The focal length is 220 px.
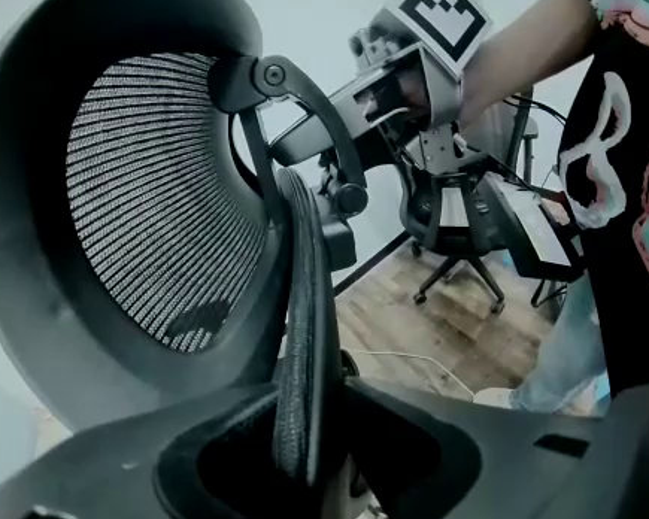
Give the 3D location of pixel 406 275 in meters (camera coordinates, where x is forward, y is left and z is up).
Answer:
(1.332, -0.501, -0.093)

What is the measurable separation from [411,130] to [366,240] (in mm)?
1240

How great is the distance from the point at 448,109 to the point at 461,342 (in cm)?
106.2

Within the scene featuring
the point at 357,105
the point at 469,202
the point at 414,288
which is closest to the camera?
the point at 357,105

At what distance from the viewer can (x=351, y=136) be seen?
153mm

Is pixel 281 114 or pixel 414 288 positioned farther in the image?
pixel 414 288

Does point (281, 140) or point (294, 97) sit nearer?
point (294, 97)

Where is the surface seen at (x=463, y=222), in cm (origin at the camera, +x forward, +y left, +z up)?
(74.0, -49.6, 13.4)

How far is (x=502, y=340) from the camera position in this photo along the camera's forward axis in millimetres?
830

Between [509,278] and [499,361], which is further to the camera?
[509,278]

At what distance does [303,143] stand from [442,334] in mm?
1099

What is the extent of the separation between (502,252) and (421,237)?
66.9cm

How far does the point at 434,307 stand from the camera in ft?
3.609

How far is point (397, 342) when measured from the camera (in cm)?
104.9

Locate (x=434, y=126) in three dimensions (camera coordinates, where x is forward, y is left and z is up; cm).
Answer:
(15.3, -8.6, 10.3)

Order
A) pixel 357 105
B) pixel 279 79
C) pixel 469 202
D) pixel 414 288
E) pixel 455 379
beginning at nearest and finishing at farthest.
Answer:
pixel 279 79 < pixel 357 105 < pixel 469 202 < pixel 455 379 < pixel 414 288

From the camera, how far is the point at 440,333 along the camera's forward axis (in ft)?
3.242

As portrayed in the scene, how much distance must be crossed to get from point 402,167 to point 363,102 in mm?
751

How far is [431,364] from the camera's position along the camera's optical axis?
0.900 metres

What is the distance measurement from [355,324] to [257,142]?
1.193 m

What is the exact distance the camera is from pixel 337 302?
1399mm

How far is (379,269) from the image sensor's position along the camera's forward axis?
4.793ft

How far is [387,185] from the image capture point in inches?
52.37
